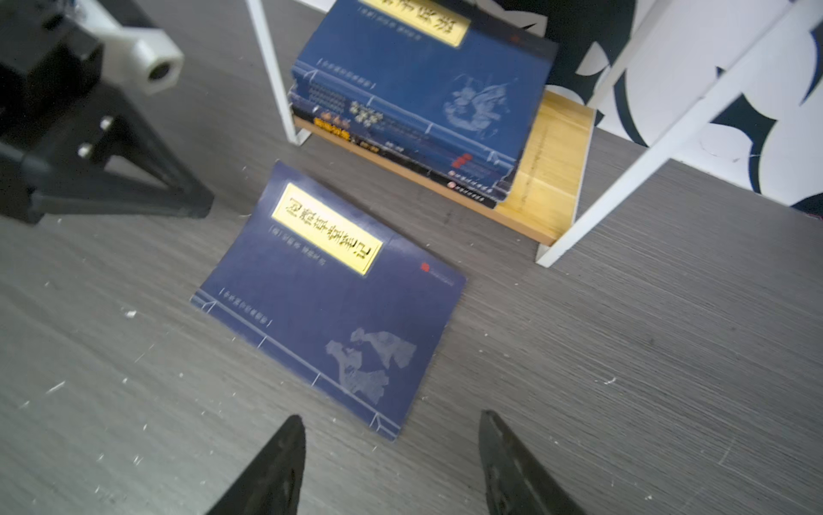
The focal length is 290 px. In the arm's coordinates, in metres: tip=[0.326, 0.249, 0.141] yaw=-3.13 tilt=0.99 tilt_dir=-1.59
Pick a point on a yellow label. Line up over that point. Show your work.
Yellow label: at (301, 211)
Spot straight below the gripper: (379, 431)
Error right in the image: about -0.075 m
Error up in the image: about 0.163 m
Image right, in the arm's axes = (cos(yaw), sin(yaw)) = (cos(-3.13), sin(-3.13)) = (-1.000, -0.012)
Image up, in the arm's axes = (-sin(yaw), cos(yaw)) = (0.012, -1.000)
Move = error right * image right + error up * image up = -0.075 * (-1.000, -0.012) + 0.163 * (0.012, -1.000) = (0.077, -0.162) m
New position = tip + move = (0.326, 0.249) + (0.077, -0.162) = (0.403, 0.087) m
Length of the move = sqrt(0.077^2 + (-0.162)^2) = 0.179 m
Lined up before moving (within 0.02 m)? 0.179 >= 0.02, so no
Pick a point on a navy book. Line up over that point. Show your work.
Navy book: at (330, 292)
Spot straight below the gripper: (379, 431)
Error right in the image: about -0.044 m
Error up in the image: about 0.095 m
Image right, in the arm's axes = (cos(yaw), sin(yaw)) = (cos(-3.13), sin(-3.13)) = (-1.000, -0.012)
Image up, in the arm's axes = (-sin(yaw), cos(yaw)) = (0.012, -1.000)
Move = error right * image right + error up * image up = -0.044 * (-1.000, -0.012) + 0.095 * (0.012, -1.000) = (0.045, -0.094) m
New position = tip + move = (0.326, 0.249) + (0.045, -0.094) = (0.371, 0.155) m
Length of the move = sqrt(0.045^2 + (-0.094)^2) = 0.104 m
Lined up before moving (within 0.02 m)? 0.104 >= 0.02, so no
